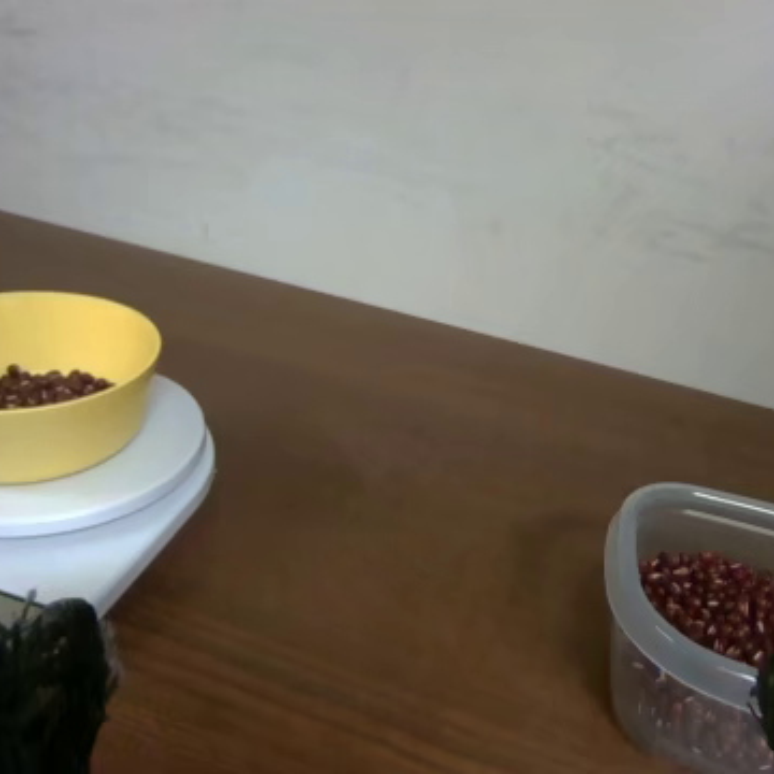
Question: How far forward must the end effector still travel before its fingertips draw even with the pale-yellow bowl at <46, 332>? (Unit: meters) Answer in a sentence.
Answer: Depth-wise, along the approach, the pale-yellow bowl at <46, 332> lies in front of the fingers by 0.273 m.

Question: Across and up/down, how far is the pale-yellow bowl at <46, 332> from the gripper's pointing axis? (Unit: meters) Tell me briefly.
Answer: The gripper should go 0.212 m left and 0.056 m down.

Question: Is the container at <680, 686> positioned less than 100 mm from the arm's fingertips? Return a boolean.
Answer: False

